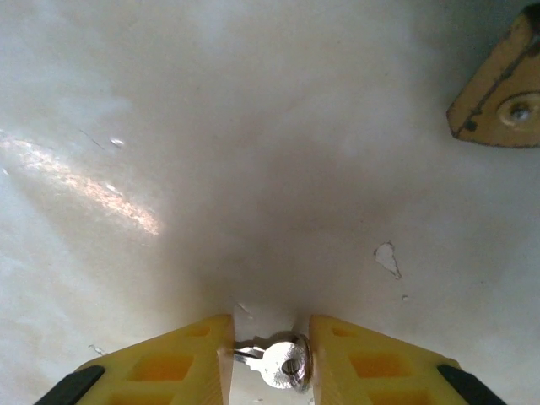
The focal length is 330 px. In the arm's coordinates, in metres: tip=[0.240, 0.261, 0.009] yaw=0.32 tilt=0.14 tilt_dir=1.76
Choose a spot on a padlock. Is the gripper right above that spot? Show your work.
Padlock: at (498, 93)
Where the gripper would land: (272, 327)
Gap right in the image ≈ 0.040 m
Gap up in the image ≈ 0.064 m
Image right, in the arm's axes = (cos(yaw), sin(yaw)) = (cos(0.32), sin(0.32)) = (0.949, 0.315)
Image up, in the arm's axes = (-sin(yaw), cos(yaw)) = (-0.315, 0.949)
Move = gap right * image right + gap up * image up = 0.040 * (0.949, 0.315) + 0.064 * (-0.315, 0.949) = (0.018, 0.073) m
New position = tip + move = (0.240, 0.261) + (0.018, 0.073) = (0.258, 0.334) m
Distance to move = sqrt(0.018^2 + 0.073^2) = 0.075 m
Lined up (within 0.02 m)? 0.075 >= 0.02, so no
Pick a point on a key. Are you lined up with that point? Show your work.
Key: at (285, 361)
Where the gripper would land: (272, 327)
Gap right in the image ≈ 0.004 m
Gap up in the image ≈ -0.011 m
Image right, in the arm's axes = (cos(yaw), sin(yaw)) = (cos(0.32), sin(0.32)) = (0.949, 0.315)
Image up, in the arm's axes = (-sin(yaw), cos(yaw)) = (-0.315, 0.949)
Move = gap right * image right + gap up * image up = 0.004 * (0.949, 0.315) + (-0.011) * (-0.315, 0.949) = (0.007, -0.009) m
New position = tip + move = (0.240, 0.261) + (0.007, -0.009) = (0.247, 0.252) m
Distance to move = sqrt(0.007^2 + (-0.009)^2) = 0.011 m
Lined up (within 0.02 m)? 0.011 < 0.02, so yes
